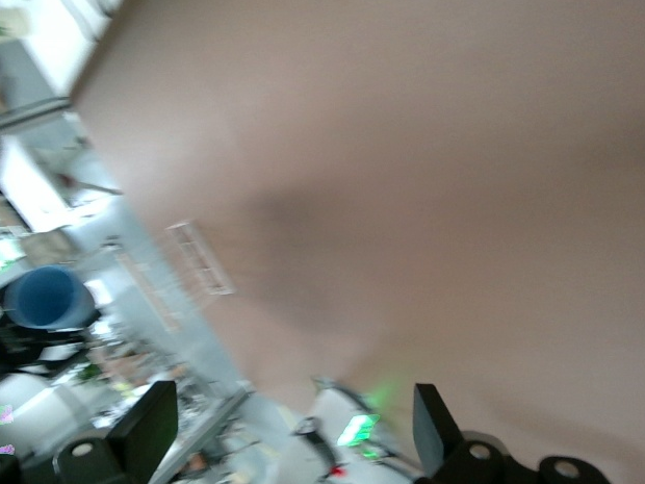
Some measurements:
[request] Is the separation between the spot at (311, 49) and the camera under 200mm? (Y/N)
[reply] N
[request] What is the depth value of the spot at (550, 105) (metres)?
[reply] 0.358m
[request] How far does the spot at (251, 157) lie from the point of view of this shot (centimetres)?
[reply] 71.6cm
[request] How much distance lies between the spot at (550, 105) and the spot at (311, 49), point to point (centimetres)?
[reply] 28.7cm
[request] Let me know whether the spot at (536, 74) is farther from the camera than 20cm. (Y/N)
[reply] Y
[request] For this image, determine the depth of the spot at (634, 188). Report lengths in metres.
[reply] 0.349m
